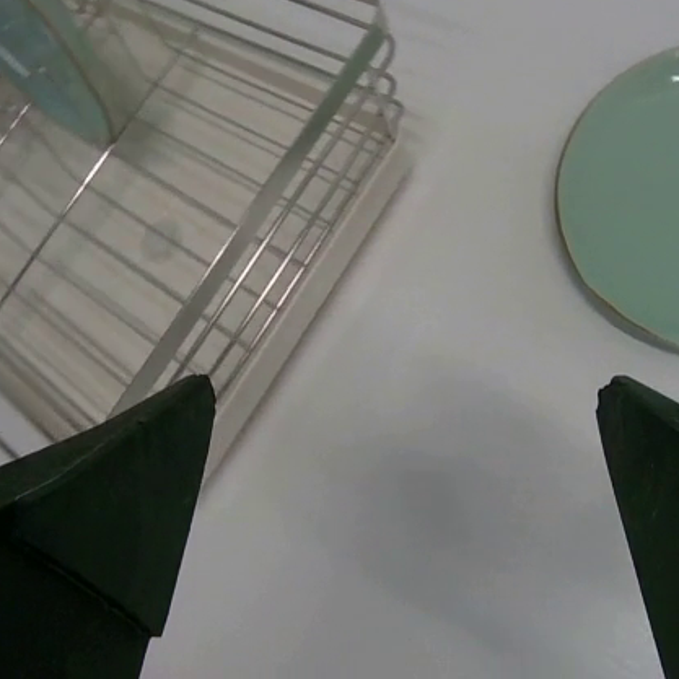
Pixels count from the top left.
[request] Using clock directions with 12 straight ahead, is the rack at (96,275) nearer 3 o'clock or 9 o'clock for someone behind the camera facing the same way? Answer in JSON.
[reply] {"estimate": "9 o'clock"}
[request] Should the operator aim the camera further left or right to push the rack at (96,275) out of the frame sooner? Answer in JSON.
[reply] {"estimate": "right"}
